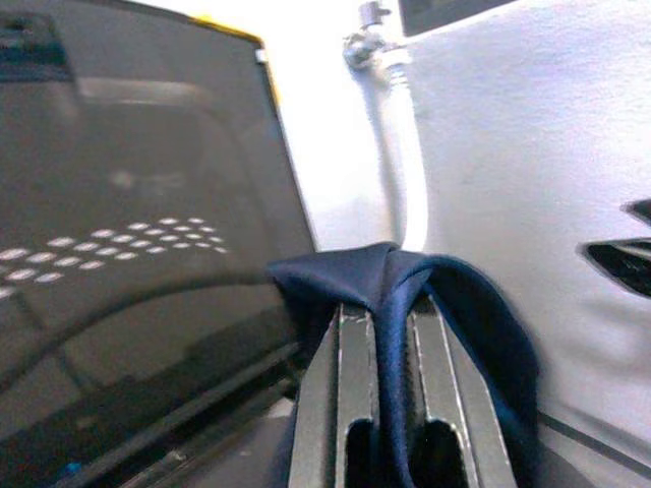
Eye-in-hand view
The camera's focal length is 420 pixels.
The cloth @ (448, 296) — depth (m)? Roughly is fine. About 0.10 m.
